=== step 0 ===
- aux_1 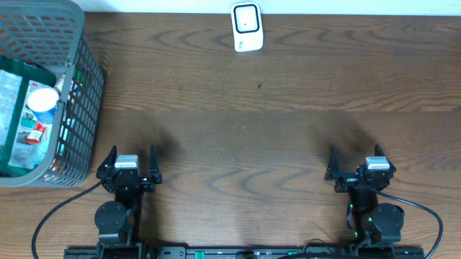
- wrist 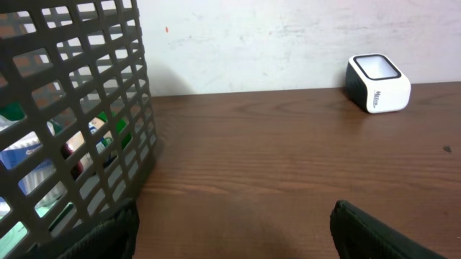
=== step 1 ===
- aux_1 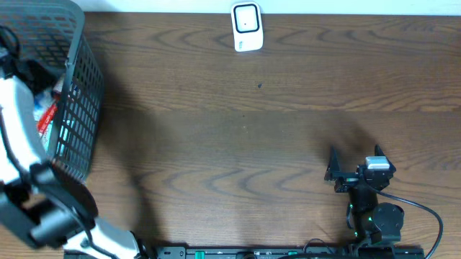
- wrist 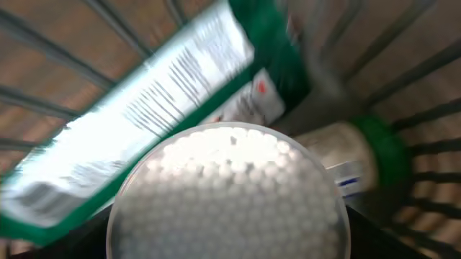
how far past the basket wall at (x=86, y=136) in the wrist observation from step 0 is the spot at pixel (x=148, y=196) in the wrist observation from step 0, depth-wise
Around 12.6 centimetres.
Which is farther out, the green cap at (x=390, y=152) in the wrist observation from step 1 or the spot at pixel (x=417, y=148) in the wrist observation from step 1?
The spot at pixel (x=417, y=148) in the wrist observation from step 1.
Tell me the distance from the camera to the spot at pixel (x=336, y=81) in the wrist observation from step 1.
Around 26.5 centimetres.
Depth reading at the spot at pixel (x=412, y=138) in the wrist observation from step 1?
Around 22.8 centimetres.
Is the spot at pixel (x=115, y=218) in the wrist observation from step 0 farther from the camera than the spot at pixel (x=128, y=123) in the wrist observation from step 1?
No.
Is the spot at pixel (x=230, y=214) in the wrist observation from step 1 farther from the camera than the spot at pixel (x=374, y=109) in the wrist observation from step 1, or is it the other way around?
The spot at pixel (x=374, y=109) in the wrist observation from step 1.
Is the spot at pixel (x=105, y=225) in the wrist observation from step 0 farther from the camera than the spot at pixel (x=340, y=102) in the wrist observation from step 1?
No.
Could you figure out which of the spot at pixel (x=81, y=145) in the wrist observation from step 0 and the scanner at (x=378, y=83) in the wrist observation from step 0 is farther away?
The scanner at (x=378, y=83) in the wrist observation from step 0.
